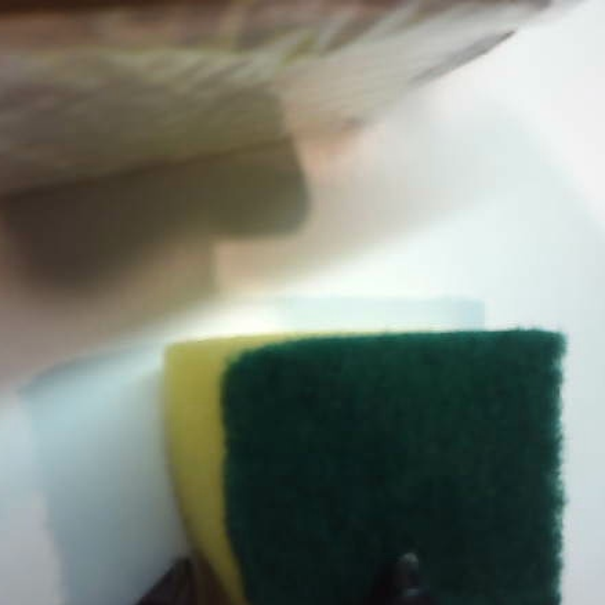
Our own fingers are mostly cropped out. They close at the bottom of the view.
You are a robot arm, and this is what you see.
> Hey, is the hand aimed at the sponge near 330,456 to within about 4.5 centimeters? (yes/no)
Yes
